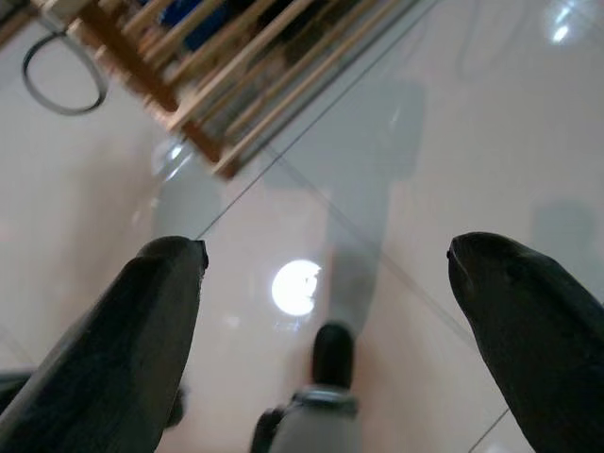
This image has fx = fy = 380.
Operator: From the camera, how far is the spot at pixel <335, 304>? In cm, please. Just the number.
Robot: 66.2
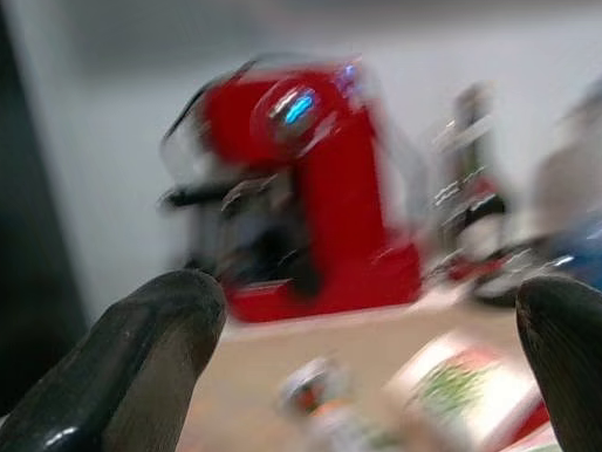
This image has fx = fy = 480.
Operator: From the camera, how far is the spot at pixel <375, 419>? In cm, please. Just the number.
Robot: 33.8
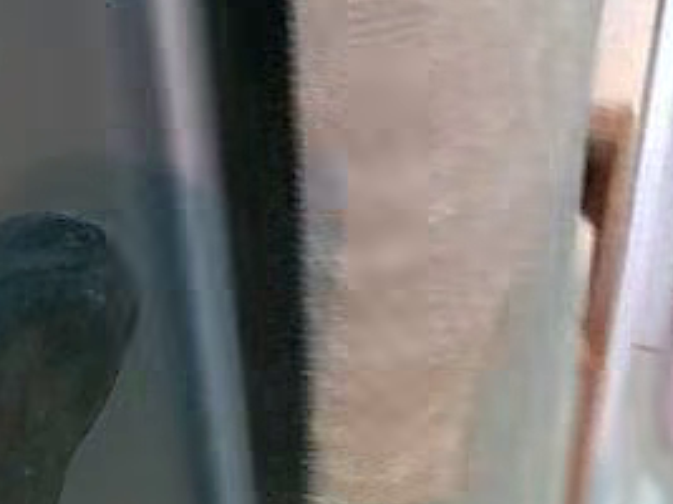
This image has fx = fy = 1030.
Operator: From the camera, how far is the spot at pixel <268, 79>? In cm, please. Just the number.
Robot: 12.5
